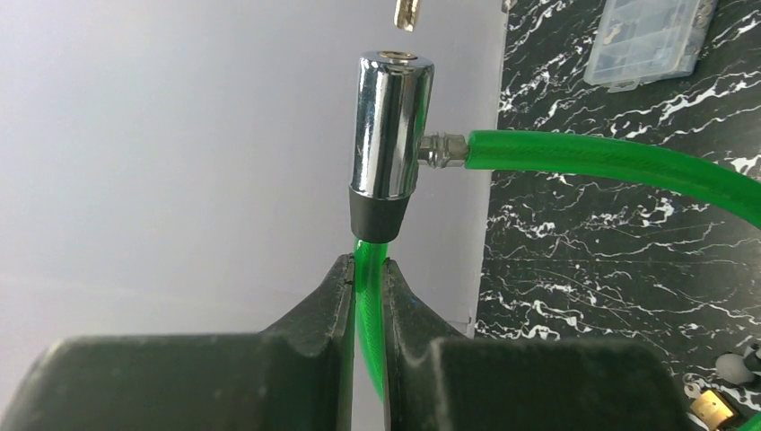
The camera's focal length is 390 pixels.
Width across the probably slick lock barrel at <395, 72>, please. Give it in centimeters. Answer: 1.8
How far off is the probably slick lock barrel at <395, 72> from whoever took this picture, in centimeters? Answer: 10.0
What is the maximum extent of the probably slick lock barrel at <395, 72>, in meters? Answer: 0.058
